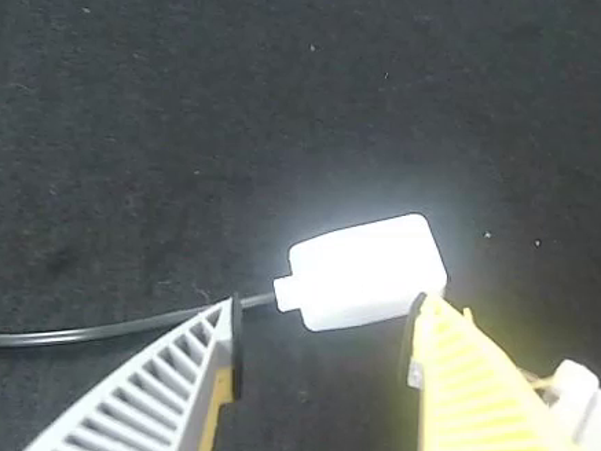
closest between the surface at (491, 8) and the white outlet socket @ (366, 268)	white outlet socket @ (366, 268)
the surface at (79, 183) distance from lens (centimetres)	25
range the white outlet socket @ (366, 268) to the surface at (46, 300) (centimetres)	11
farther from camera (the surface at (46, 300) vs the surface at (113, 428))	surface at (46, 300)
